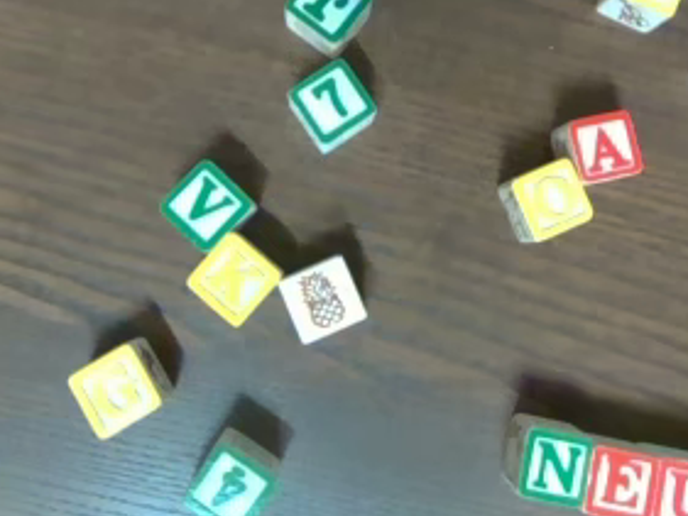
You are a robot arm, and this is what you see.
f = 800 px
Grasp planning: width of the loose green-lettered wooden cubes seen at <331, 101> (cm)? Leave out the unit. 3.3
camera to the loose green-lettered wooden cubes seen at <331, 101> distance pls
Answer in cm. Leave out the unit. 35.6
